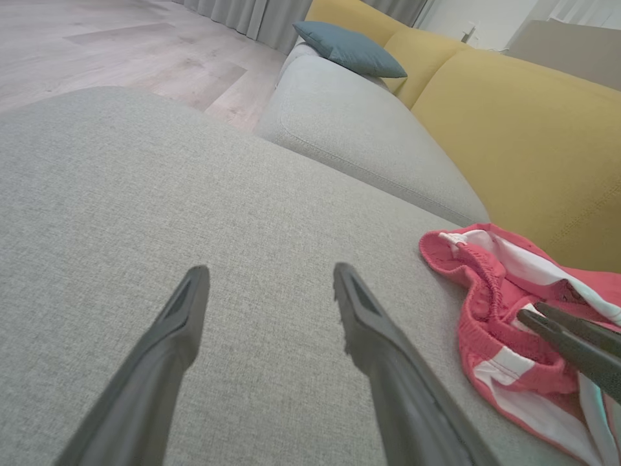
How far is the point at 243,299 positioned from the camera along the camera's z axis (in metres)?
0.201

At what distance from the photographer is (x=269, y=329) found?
19.3cm

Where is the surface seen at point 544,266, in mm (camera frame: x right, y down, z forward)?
(229, 33, 334)

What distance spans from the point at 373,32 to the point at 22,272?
2910mm

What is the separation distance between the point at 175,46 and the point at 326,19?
1.259 m

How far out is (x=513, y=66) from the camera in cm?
106.3

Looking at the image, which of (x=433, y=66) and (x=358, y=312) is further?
(x=433, y=66)

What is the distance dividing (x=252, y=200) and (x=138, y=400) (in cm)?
23.9

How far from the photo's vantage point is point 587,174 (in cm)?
65.7

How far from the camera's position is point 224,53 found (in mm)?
2250

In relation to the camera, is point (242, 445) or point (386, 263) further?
point (386, 263)

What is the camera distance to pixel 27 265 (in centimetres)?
15.3

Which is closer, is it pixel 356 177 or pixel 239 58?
pixel 356 177

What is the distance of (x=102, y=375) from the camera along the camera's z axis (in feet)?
0.445

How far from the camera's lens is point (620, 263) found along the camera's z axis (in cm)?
68.3

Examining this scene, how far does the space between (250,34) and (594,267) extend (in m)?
3.503

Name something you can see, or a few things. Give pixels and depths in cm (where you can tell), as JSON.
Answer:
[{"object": "garment", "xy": [502, 285]}, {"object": "blue pillow", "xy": [350, 49], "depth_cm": 155.1}]

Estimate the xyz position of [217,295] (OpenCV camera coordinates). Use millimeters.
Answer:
(-59, 40, 194)
